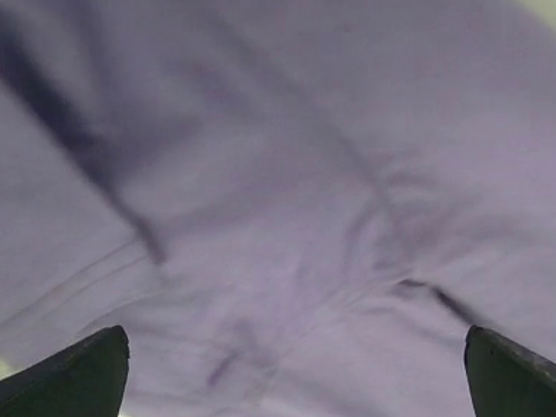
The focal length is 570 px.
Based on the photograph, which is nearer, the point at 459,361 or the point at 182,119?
the point at 182,119

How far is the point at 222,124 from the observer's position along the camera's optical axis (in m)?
0.195

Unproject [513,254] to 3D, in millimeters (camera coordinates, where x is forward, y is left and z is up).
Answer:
(220, -93, -18)

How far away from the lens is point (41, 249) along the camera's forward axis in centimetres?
21.6

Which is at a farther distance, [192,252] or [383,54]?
[192,252]

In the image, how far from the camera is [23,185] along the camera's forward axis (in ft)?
0.671

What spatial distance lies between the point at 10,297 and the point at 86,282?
0.104ft

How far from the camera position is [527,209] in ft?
0.694

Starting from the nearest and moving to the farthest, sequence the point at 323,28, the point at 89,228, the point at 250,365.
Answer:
1. the point at 323,28
2. the point at 89,228
3. the point at 250,365

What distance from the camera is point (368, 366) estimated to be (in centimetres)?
24.5

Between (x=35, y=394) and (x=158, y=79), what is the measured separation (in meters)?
0.118

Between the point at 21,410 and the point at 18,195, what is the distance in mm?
130

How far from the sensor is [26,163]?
20.1cm

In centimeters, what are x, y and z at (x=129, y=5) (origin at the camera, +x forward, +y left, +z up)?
(17.9, 4.4, 6.0)

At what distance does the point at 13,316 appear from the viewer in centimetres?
23.0

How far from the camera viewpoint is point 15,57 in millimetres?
186

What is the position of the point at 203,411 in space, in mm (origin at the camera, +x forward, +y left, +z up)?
(255, 34, -93)

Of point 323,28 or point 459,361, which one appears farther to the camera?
point 459,361

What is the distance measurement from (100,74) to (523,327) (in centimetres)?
19.4

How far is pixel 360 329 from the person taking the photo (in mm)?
235

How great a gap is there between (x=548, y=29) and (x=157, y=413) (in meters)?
0.218

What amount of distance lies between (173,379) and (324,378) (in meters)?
0.067

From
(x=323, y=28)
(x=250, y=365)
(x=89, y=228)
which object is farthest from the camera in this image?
(x=250, y=365)
